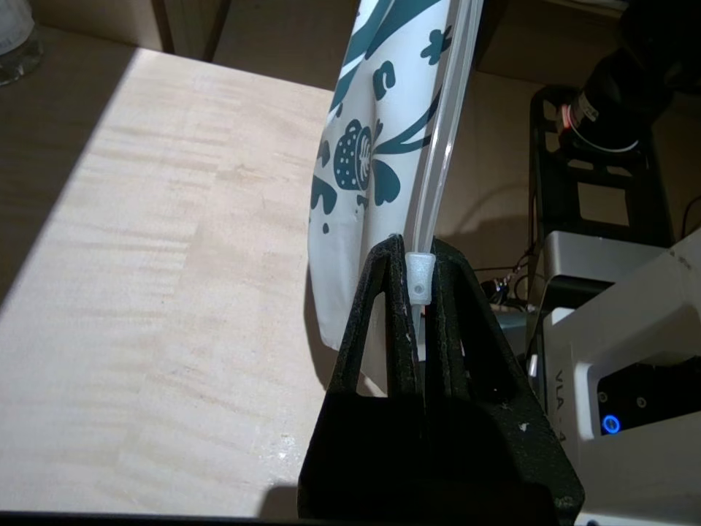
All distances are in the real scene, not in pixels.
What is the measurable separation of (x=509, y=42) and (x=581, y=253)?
116.3 cm

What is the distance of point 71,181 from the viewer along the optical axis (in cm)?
28.3

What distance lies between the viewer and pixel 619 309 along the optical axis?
337mm

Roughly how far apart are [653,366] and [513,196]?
3.138ft

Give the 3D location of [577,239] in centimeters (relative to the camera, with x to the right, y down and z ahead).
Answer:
(23.6, -2.5, 48.0)

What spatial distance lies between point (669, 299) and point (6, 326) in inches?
14.64

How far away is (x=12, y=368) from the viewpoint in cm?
23.3

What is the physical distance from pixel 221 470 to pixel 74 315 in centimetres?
11.1

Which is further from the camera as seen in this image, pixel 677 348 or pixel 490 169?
pixel 490 169

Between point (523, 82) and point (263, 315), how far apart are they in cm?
156.1

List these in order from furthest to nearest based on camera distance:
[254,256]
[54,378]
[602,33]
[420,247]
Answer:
[602,33], [254,256], [54,378], [420,247]

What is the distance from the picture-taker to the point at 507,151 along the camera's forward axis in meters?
1.41

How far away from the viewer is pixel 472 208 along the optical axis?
129.0 centimetres

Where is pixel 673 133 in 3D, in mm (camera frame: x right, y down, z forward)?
(1078, -433, 1524)

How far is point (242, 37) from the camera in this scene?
1410 millimetres

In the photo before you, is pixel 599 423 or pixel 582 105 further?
pixel 582 105

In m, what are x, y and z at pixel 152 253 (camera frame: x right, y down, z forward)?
(-0.110, -0.005, 0.270)

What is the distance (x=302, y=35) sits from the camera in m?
1.47

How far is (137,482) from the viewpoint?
218 mm

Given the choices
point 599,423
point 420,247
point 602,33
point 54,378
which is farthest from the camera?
point 602,33

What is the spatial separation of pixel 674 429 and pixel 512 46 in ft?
4.63

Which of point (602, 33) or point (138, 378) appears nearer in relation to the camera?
point (138, 378)

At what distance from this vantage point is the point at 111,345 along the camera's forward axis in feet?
0.80
